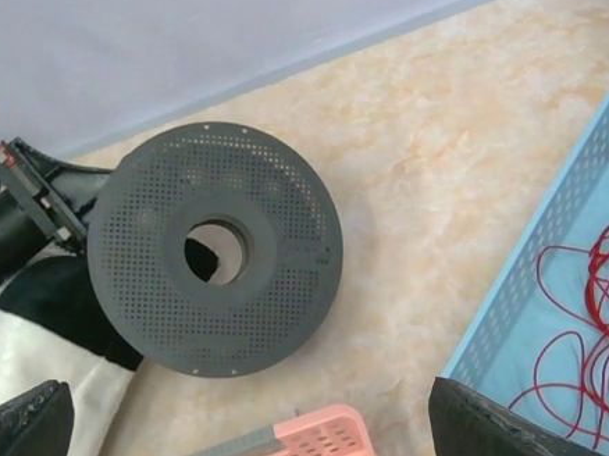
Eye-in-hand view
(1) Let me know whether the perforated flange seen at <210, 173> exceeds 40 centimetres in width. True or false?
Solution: false
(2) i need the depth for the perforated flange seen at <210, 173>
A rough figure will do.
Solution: The estimated depth of the perforated flange seen at <210, 173> from the camera is 46 centimetres.
